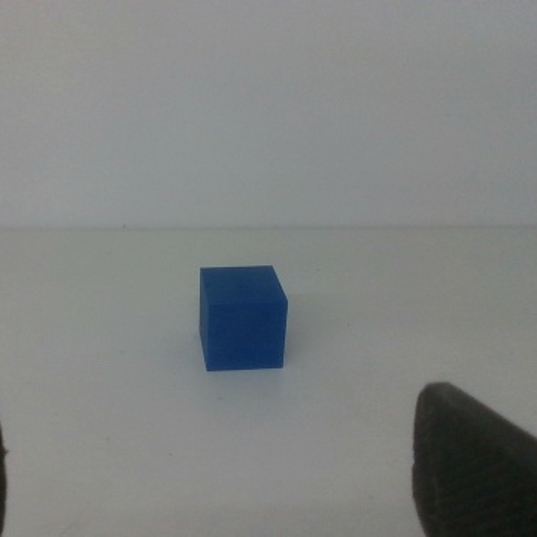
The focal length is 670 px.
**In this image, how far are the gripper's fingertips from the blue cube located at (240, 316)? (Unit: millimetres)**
297 millimetres

